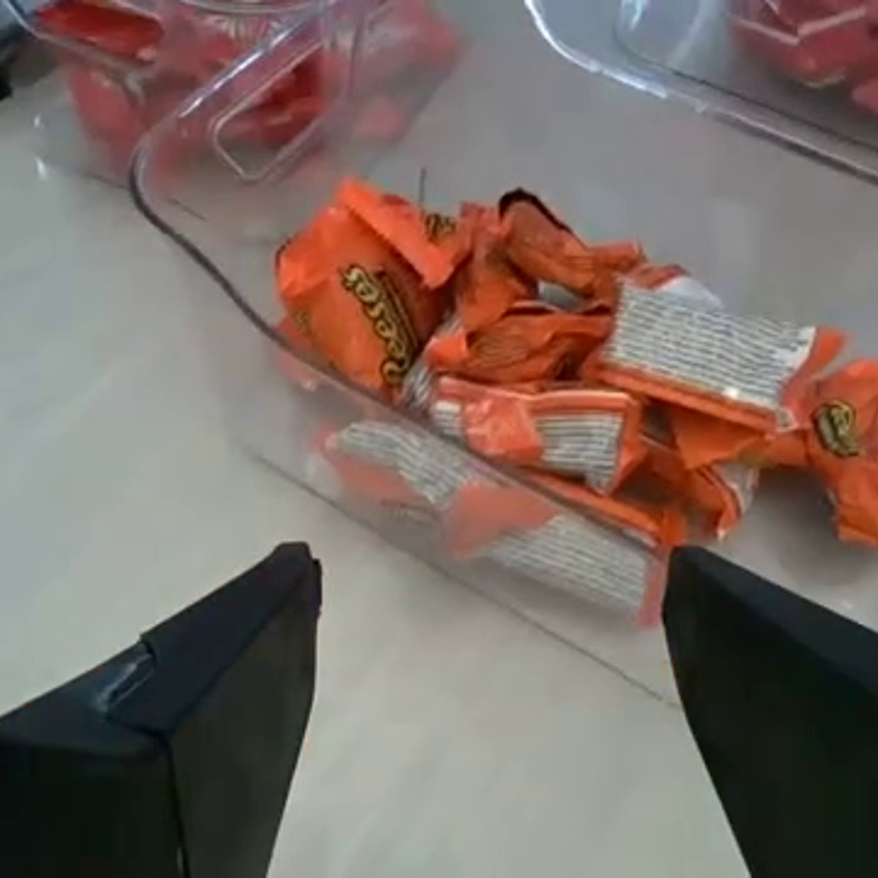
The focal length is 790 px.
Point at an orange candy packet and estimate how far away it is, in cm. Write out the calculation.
Location: (354, 293)
Edges: (290, 241), (416, 357)
Apparent size = √((416 − 290)² + (357 − 241)²) = 171 px
Actual size ≈ 5.8 cm
Distance from the camera = focal length × actual size / apparent size = 790 × 5.8 / 171 = 26.8 cm
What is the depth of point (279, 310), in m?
0.310
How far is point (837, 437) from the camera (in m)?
0.266
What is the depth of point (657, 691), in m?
0.240
